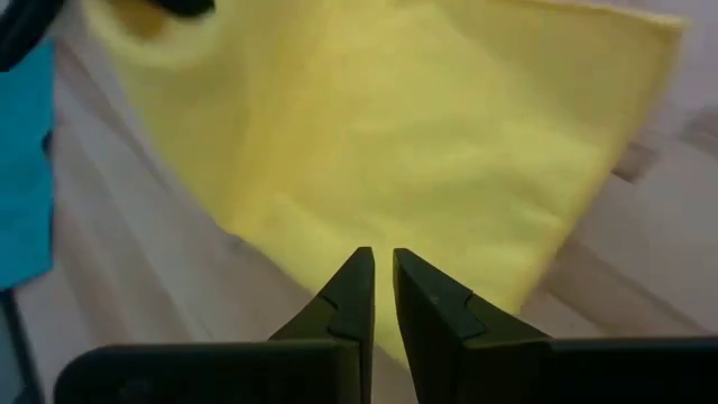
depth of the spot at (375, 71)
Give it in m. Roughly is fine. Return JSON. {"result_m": 0.21}
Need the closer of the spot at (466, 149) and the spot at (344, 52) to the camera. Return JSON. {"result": "spot at (466, 149)"}
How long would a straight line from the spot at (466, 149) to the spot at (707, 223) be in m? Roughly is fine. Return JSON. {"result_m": 0.10}
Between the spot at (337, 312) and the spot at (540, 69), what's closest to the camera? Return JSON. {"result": "spot at (337, 312)"}
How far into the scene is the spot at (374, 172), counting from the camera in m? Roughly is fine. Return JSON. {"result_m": 0.20}
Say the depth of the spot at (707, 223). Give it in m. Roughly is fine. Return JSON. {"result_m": 0.14}
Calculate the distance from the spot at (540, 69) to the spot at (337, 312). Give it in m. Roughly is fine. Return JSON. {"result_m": 0.16}
